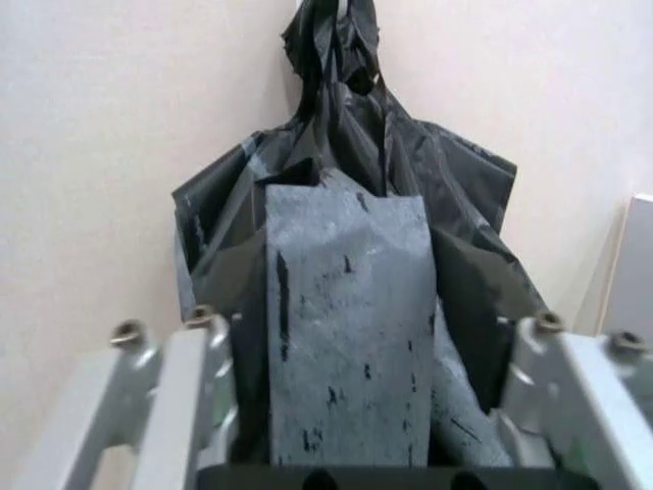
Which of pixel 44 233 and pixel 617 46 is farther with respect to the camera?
pixel 617 46

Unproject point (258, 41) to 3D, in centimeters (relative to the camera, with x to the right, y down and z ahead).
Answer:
(-5.5, -12.6, 26.8)

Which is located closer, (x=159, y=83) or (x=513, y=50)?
(x=159, y=83)

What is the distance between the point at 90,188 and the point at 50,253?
0.153 feet

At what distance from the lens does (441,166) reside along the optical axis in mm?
242

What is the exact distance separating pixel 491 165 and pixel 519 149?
0.715ft

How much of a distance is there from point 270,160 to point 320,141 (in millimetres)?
38

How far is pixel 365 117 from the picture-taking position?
25.7 cm

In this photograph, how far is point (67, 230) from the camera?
0.243 meters

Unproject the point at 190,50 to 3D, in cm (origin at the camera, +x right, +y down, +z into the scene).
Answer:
(-10.4, -11.2, 24.9)

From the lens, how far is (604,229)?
558 mm

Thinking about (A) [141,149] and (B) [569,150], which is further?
(B) [569,150]

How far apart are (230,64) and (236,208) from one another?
0.326 feet

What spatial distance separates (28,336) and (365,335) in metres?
0.278

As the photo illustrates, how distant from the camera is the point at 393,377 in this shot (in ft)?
0.364

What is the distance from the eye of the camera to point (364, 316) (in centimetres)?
11.0

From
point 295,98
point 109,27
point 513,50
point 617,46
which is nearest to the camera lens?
point 109,27

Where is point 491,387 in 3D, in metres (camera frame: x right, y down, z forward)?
(0.044, 0.028, 0.088)

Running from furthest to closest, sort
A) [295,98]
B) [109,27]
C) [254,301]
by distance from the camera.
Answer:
1. [295,98]
2. [109,27]
3. [254,301]

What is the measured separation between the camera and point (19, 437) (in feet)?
0.857

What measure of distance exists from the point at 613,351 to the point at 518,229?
441 mm

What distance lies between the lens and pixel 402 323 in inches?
4.41

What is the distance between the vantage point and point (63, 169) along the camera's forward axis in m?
0.234
